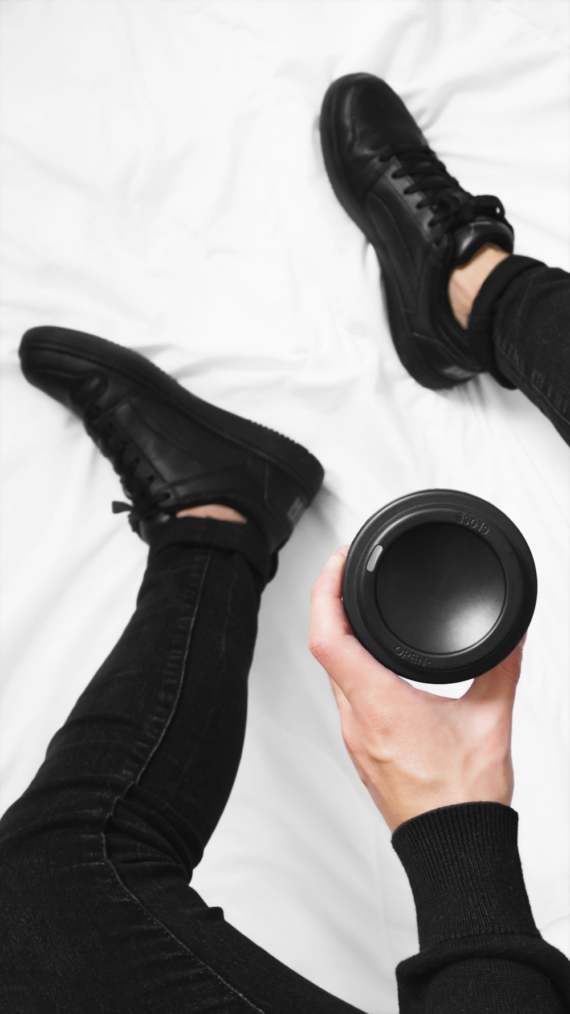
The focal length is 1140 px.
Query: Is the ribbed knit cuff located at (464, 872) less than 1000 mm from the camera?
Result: yes
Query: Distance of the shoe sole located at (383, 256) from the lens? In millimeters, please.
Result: 938 mm
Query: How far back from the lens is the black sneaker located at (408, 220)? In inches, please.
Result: 36.3 in
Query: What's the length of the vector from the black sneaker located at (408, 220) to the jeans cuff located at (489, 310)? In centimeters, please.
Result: 12.0 cm
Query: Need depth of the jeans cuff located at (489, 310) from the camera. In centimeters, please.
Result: 85.4 cm
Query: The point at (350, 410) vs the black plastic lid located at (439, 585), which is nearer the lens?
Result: the black plastic lid located at (439, 585)
